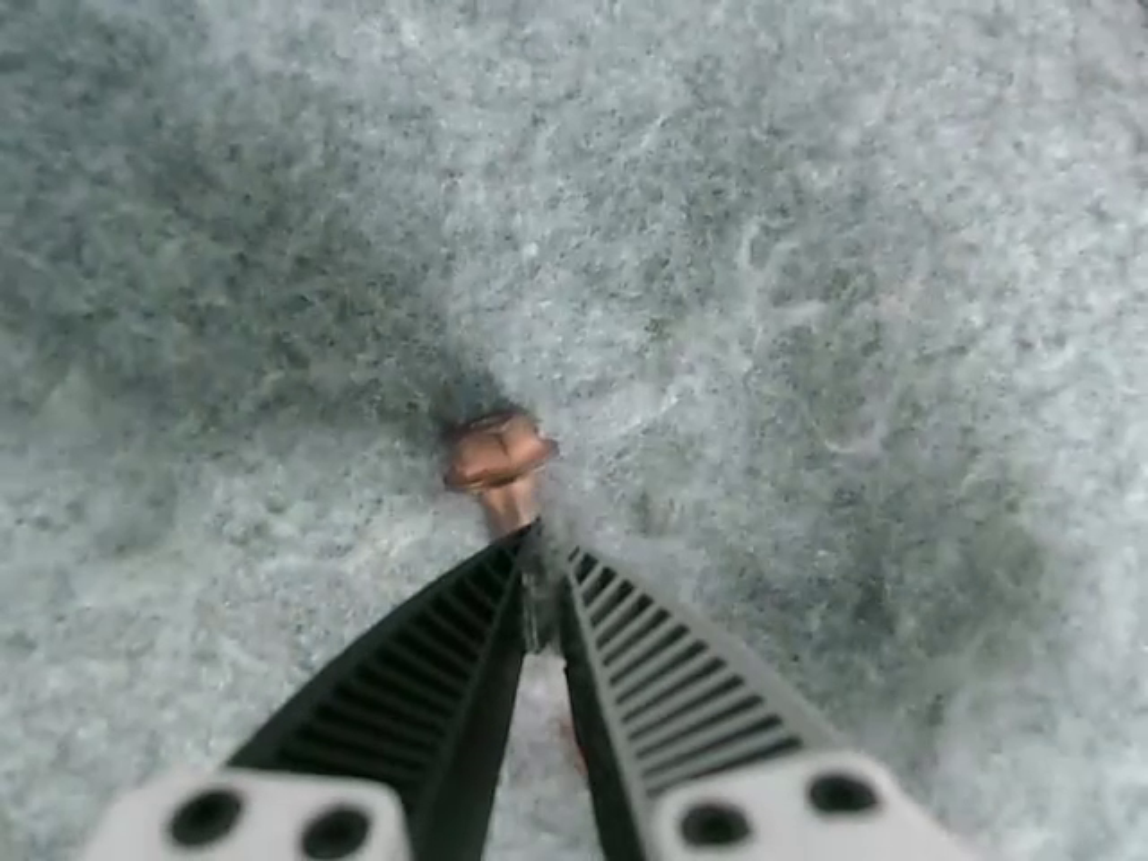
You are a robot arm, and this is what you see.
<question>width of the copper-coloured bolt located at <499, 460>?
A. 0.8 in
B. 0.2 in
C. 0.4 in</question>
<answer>A</answer>
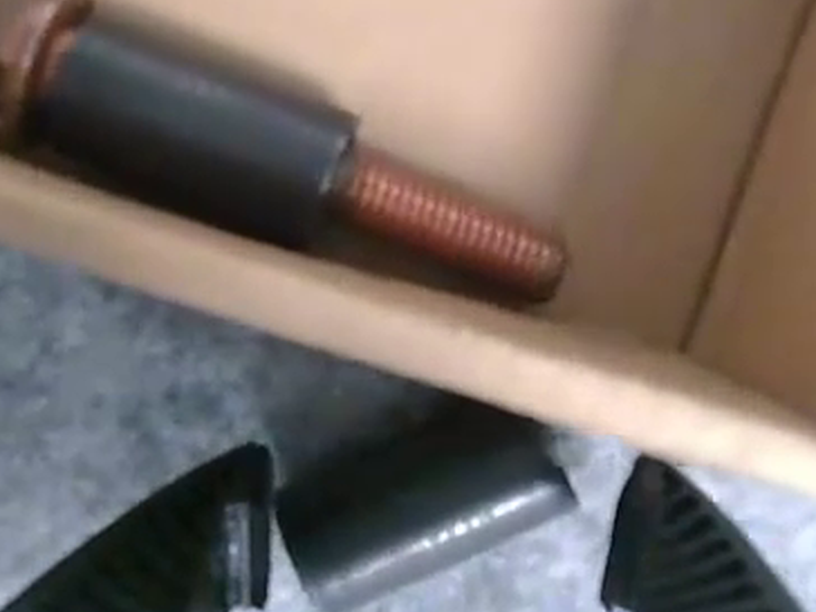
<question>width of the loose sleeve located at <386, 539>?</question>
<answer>0.7 in</answer>
